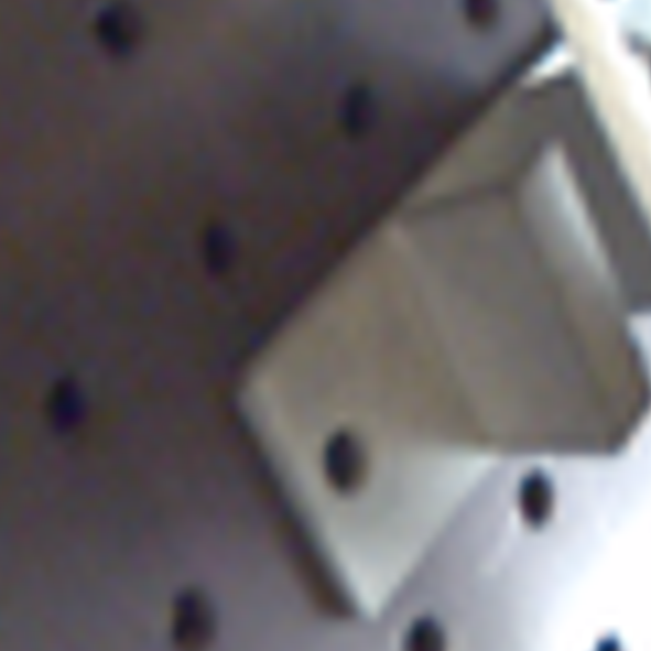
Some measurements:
point (374, 634) camera depth: 150 millimetres
depth at point (287, 92): 148 millimetres
point (428, 59) to point (374, 634) straight line: 60 millimetres
point (428, 59) observed depth: 159 millimetres
est. distance point (493, 439) to point (287, 92): 45 millimetres
camera range to point (526, 341): 140 millimetres
point (135, 16) distance to camera: 139 millimetres
